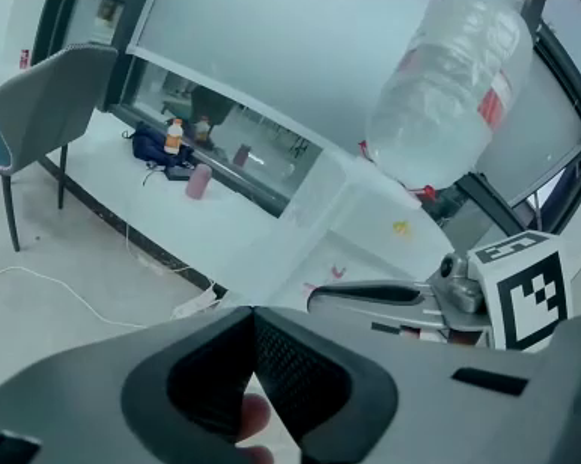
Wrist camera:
point (428,50) vs point (336,109), which is further away
Answer:
point (336,109)
camera distance: point (306,243) less than point (414,321)? Reply YES or NO.
Answer:
NO
what depth is point (219,91) at
Answer:
90.3 cm
Find out if point (158,76) is farther than 200 cm from the camera
Reply YES or NO.
Answer:
NO
Quick one: depth of point (240,152)?
Answer:
114.6 cm
How long would a straight line from point (336,109) to point (306,243) be?
Answer:
74.2 cm
Distance between point (240,152) and point (428,50) please
Answer:
99.0 cm
